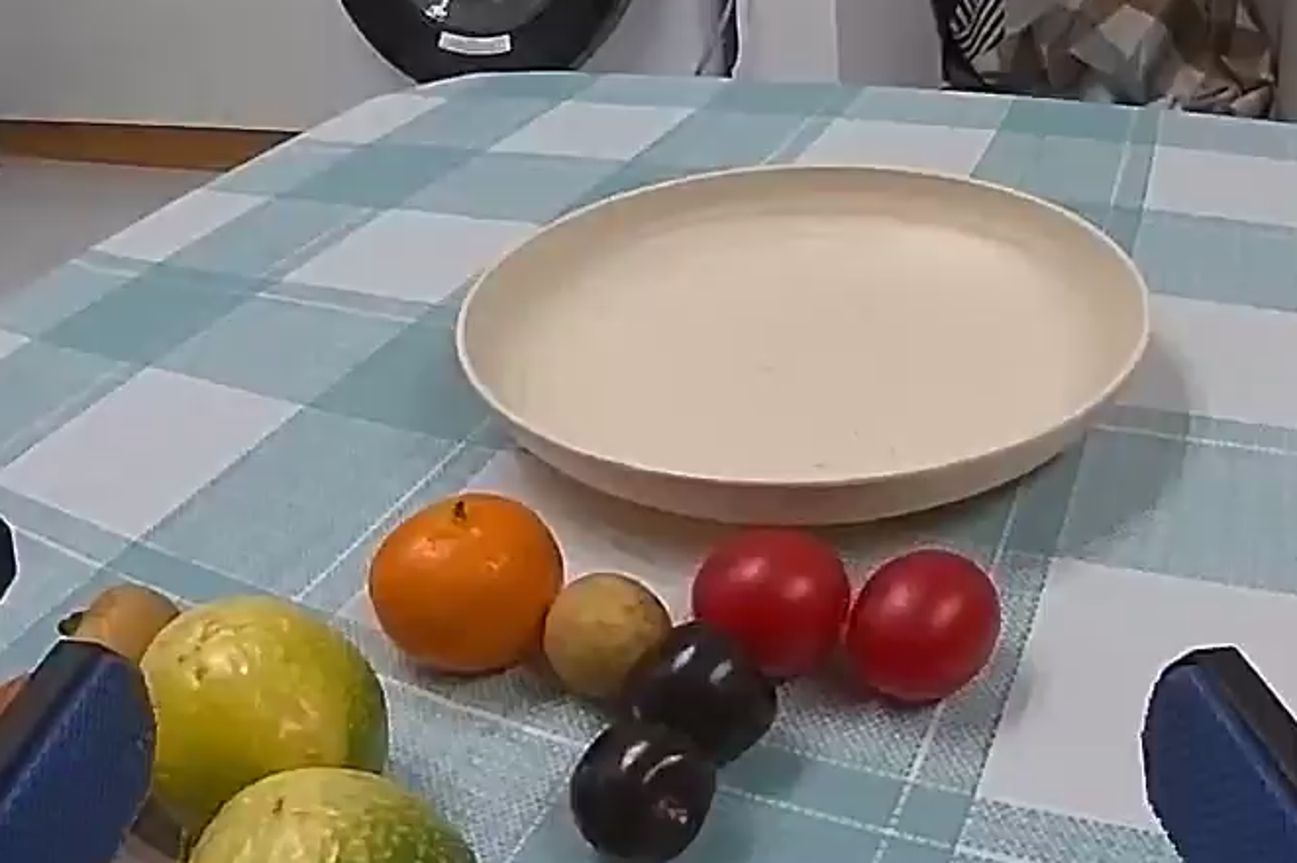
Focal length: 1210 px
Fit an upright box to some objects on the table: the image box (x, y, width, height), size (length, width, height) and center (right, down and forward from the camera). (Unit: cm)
red cherry tomato: [846, 549, 153, 155]; [2.6, 2.0, 2.7]; [5.3, 4.3, 22.8] cm
red cherry tomato: [691, 528, 161, 153]; [2.5, 2.3, 2.8]; [2.5, 3.9, 23.8] cm

